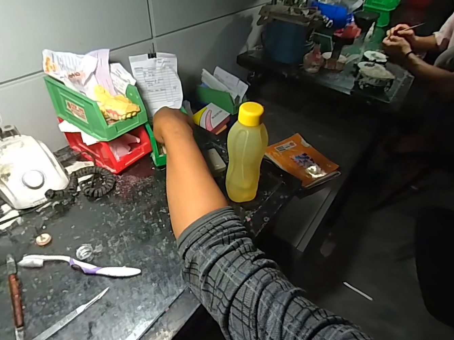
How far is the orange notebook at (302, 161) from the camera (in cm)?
90.0
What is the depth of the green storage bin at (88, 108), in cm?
55.0
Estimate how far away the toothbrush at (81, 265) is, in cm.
43.8
